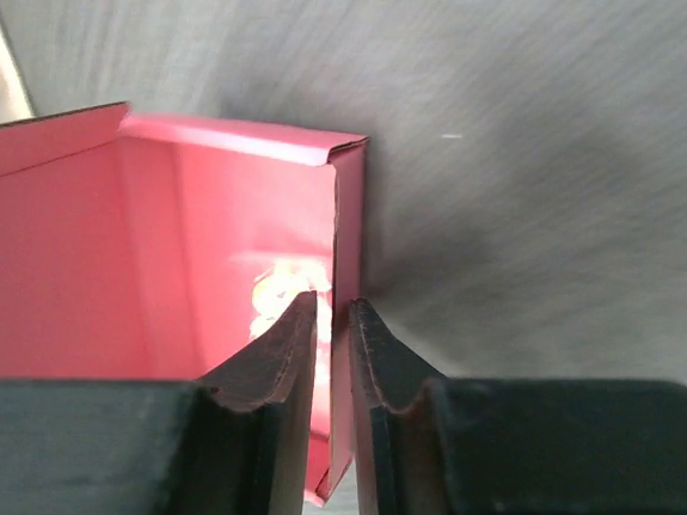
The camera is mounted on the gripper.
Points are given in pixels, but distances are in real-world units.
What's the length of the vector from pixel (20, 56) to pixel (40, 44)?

~4.8 cm

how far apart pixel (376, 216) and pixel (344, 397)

~5.9 cm

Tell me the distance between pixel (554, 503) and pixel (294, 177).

~13.2 cm

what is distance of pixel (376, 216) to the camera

~14.1 cm

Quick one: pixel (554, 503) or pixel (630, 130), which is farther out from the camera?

Pixel (630, 130)

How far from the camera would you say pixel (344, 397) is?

~15.0 cm

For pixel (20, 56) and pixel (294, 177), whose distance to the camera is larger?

Pixel (20, 56)

